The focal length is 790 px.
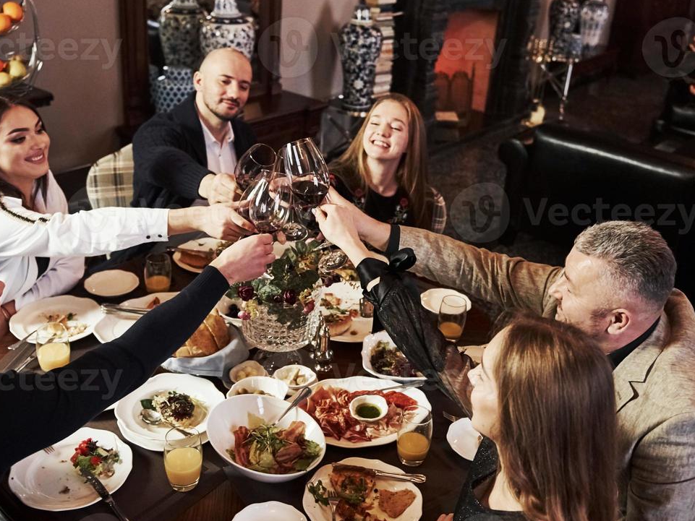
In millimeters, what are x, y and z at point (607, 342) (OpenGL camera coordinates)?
(524, -166, -1601)

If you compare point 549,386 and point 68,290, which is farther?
point 68,290

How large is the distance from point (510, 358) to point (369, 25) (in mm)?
4116

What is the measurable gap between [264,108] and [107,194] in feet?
5.99

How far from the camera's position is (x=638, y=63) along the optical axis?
351 inches

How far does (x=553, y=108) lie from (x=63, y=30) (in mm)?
4930

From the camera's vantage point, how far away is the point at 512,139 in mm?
4384

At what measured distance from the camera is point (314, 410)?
1750mm

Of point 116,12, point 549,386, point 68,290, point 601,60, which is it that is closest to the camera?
point 549,386

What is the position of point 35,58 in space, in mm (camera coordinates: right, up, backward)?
(-1282, 830, -3197)

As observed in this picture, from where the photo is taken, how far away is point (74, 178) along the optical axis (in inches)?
155

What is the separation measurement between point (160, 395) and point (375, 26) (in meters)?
3.84

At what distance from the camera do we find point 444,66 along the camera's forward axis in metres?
6.66

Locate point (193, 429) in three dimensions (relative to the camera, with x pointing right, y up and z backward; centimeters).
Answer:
(-33, -36, -168)

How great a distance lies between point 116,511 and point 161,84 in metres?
3.00

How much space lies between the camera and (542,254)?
4513mm

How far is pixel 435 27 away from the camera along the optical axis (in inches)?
217

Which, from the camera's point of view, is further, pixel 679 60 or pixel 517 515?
pixel 679 60

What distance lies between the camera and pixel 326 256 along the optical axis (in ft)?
6.18

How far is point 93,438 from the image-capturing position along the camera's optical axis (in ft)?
5.31

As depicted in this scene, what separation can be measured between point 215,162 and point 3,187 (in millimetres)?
883

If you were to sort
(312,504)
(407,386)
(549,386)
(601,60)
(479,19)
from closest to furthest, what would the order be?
1. (549,386)
2. (312,504)
3. (407,386)
4. (479,19)
5. (601,60)
